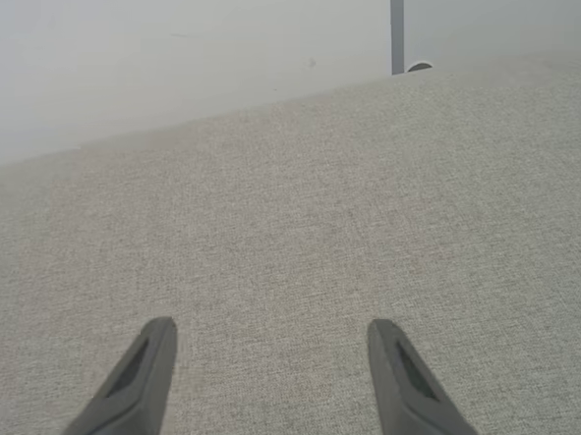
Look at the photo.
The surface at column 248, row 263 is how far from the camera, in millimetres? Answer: Approximately 273 millimetres.
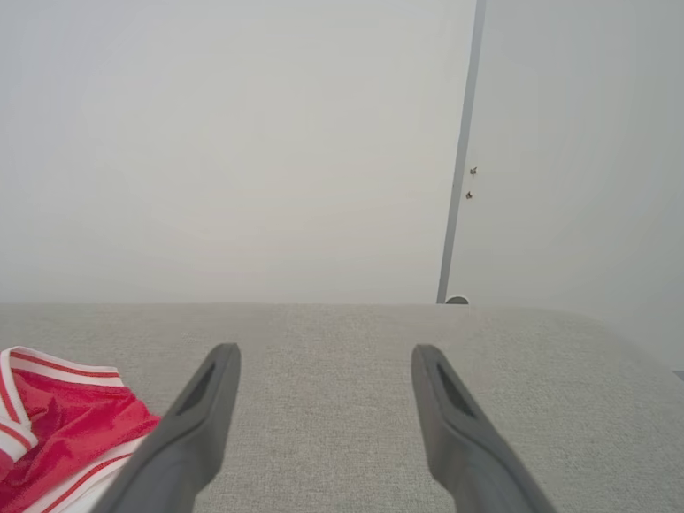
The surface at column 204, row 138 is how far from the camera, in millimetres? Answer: Approximately 628 millimetres.
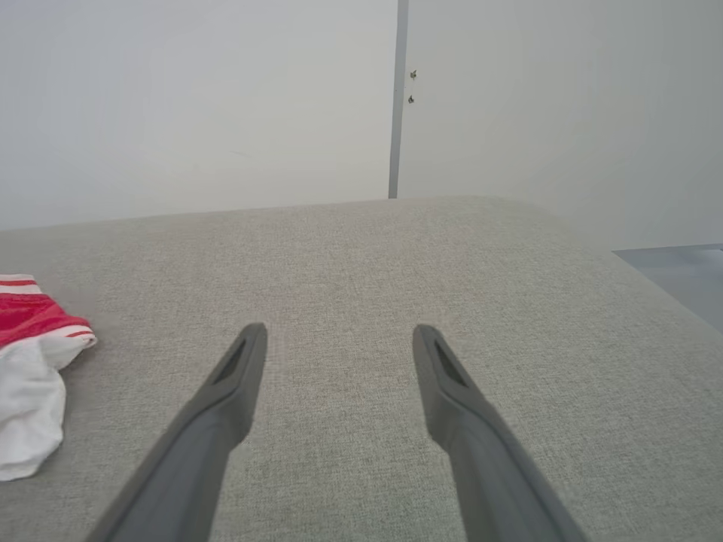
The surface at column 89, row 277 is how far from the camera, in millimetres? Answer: Approximately 288 millimetres.
